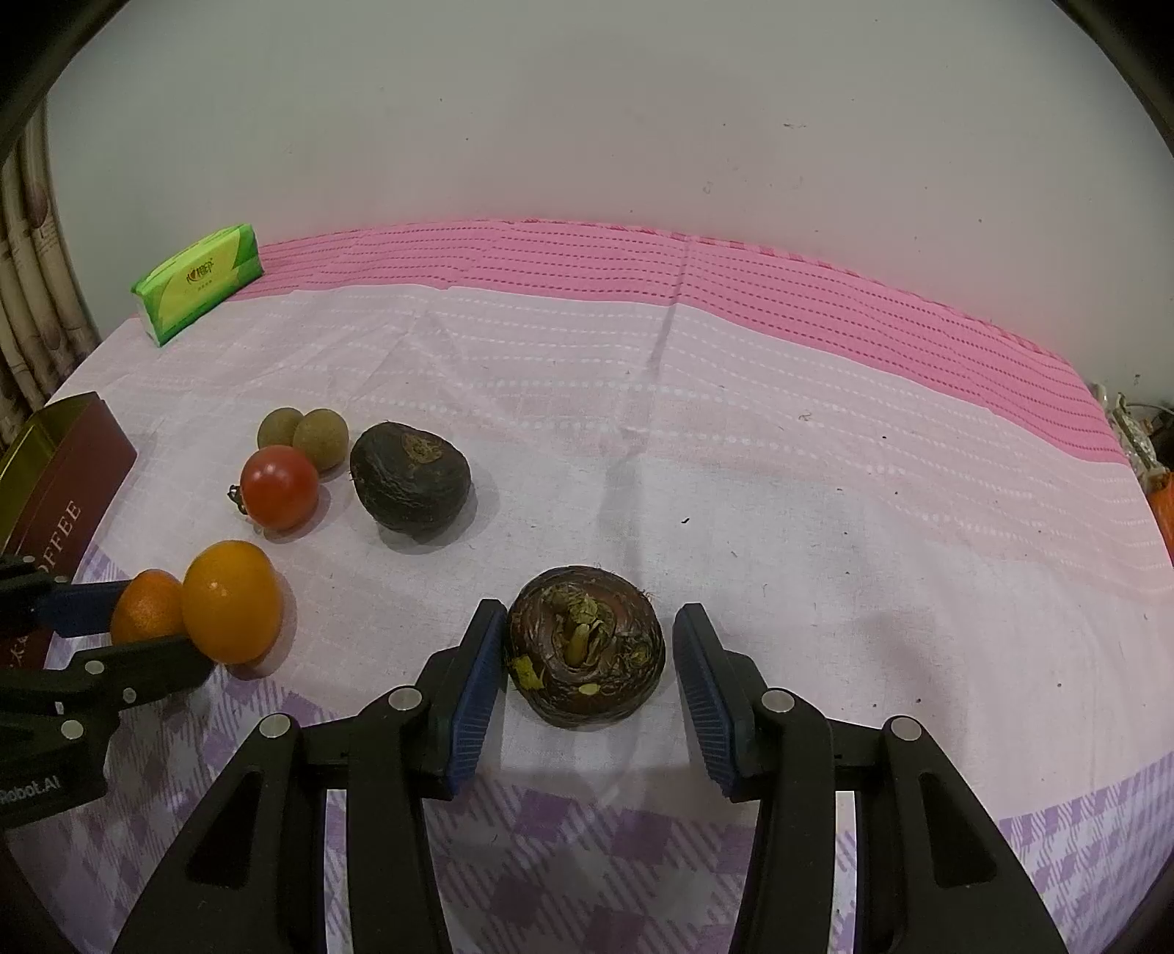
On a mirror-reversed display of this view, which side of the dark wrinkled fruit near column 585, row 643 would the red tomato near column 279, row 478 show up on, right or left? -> right
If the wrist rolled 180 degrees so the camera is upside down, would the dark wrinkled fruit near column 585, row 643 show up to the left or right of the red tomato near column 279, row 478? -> left
